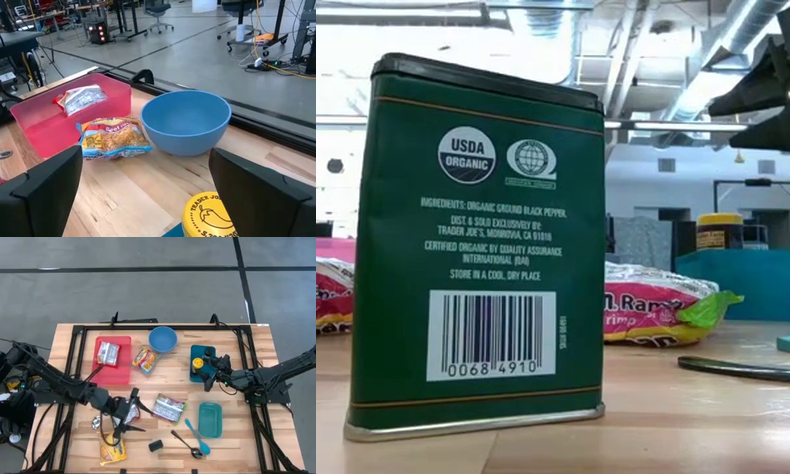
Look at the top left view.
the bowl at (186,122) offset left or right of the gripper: right by 10.8 cm
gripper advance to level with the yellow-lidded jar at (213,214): 3.2 cm
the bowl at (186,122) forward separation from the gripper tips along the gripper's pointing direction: 30.8 cm
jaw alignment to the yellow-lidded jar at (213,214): right by 5.5 cm, down by 7.0 cm
